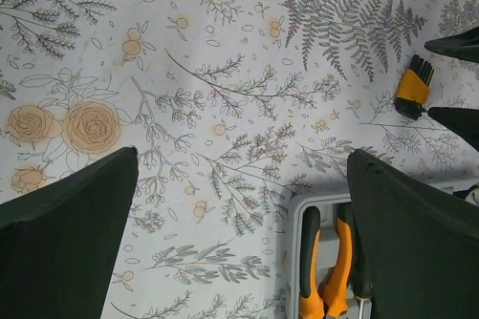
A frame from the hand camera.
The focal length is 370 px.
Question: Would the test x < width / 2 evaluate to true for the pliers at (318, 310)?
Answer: no

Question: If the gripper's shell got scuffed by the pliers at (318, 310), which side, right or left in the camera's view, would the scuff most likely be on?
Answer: right

